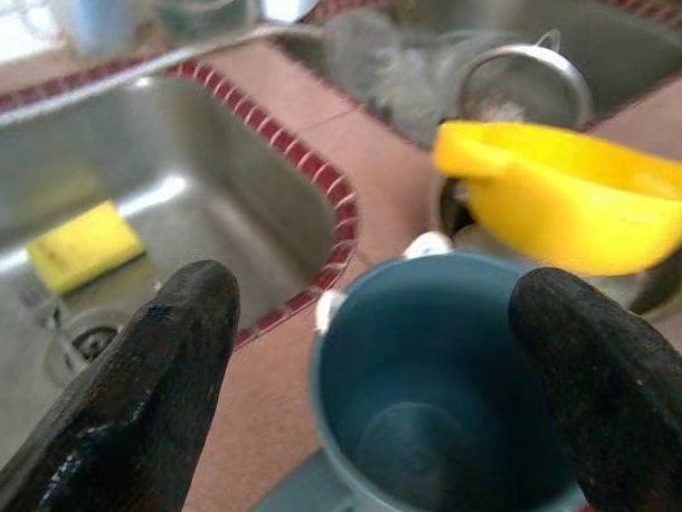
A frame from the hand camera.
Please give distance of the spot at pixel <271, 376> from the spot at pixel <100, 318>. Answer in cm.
28.8 cm
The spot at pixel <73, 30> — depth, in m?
0.401 m
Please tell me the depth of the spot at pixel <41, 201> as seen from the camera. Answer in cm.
43.9 cm
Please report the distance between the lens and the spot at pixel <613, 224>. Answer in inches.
7.2 in
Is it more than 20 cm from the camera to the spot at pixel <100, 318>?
yes
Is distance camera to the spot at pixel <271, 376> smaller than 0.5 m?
yes
